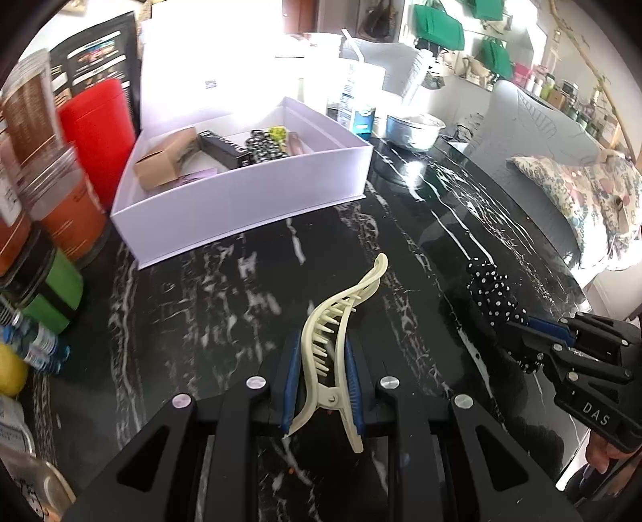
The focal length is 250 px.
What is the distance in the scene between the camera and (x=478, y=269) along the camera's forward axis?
0.156 metres

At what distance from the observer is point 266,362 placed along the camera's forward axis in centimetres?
9.4

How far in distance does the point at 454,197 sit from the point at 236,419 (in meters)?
0.313

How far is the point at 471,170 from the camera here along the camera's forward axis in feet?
1.079

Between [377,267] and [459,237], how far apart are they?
136 millimetres

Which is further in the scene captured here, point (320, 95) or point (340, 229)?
point (320, 95)

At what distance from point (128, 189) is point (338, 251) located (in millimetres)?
199

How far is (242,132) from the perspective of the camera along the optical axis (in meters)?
0.322

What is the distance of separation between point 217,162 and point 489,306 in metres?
0.322

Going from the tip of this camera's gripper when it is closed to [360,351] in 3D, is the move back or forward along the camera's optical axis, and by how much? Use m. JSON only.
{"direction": "back", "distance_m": 0.032}

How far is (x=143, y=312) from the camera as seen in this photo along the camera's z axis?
147 mm

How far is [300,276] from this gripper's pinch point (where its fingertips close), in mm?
58

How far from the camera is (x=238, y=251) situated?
0.615 feet

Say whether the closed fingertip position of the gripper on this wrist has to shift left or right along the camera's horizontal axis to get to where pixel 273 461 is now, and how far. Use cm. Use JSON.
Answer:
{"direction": "left", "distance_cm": 2.5}

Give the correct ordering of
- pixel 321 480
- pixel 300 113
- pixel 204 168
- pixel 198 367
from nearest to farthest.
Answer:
pixel 321 480
pixel 198 367
pixel 204 168
pixel 300 113

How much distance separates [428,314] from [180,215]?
0.644ft

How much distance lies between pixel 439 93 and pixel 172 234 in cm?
240.5

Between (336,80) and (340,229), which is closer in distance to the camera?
(340,229)

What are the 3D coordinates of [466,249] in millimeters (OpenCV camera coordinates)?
(143, -22, 210)

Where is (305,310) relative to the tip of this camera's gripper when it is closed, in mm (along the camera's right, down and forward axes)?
(-10, -9, 31)

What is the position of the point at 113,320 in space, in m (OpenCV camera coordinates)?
(-0.160, 0.038, 0.138)

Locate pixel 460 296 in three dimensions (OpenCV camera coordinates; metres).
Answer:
(0.114, 0.020, 0.176)

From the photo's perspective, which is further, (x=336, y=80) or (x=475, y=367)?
(x=336, y=80)

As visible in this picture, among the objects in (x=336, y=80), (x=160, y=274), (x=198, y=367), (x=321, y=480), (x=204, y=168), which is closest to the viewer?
(x=321, y=480)

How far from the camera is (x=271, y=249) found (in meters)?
0.191

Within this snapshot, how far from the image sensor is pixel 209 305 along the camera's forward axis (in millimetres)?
157

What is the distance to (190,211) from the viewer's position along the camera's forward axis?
161mm
